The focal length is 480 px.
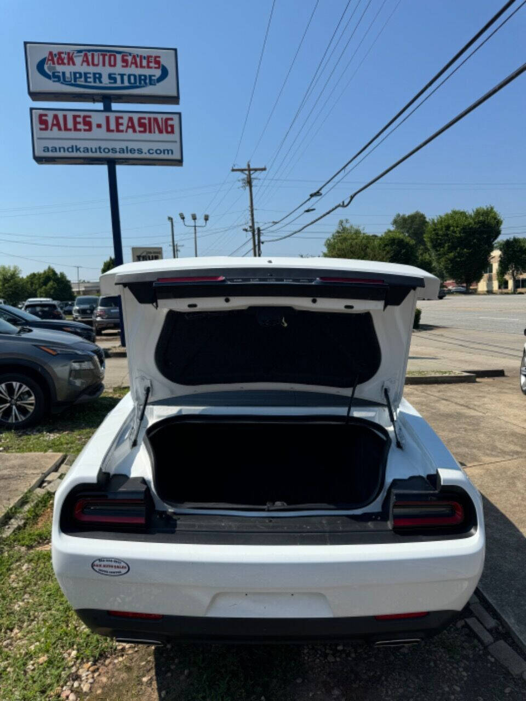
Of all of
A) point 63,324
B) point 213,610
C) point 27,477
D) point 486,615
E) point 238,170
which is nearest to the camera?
point 213,610

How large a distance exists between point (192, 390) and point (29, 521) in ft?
6.08

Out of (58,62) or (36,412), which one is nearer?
(36,412)

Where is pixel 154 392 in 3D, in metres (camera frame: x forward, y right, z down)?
(2.77, -0.62, 0.24)

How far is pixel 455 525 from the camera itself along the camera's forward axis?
1.93m

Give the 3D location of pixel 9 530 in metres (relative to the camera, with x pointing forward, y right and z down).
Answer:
(3.41, -1.80, 1.28)

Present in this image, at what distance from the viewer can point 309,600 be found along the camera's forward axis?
5.80ft

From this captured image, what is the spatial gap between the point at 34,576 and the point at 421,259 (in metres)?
83.3

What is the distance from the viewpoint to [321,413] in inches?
106

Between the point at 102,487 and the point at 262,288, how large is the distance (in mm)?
1073

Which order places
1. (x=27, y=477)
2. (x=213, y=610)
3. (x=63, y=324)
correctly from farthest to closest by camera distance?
1. (x=63, y=324)
2. (x=27, y=477)
3. (x=213, y=610)

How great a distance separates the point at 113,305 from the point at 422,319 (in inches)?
820

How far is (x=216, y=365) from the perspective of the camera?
281 cm

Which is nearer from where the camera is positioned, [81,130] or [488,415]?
[488,415]

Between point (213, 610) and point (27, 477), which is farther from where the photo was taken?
point (27, 477)

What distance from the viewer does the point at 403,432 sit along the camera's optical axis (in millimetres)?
2547

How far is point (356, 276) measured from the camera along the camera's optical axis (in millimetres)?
2059

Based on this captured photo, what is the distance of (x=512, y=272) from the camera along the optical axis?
3076 inches

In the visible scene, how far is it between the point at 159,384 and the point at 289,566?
1373 millimetres

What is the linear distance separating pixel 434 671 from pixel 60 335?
6.09 m

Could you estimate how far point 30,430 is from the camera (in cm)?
602

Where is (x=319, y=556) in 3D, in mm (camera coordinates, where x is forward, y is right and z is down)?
(1743, 205, 744)

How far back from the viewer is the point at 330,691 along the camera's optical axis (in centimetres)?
209
